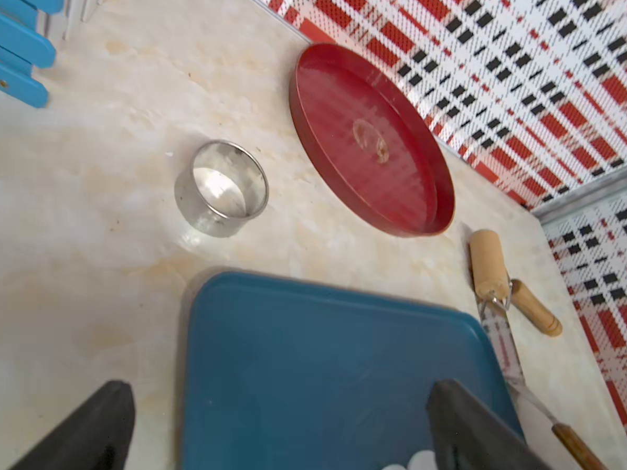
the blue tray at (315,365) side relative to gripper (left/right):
right
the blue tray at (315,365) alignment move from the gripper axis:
3.0cm to the right, 14.6cm down
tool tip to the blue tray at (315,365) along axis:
13.1cm
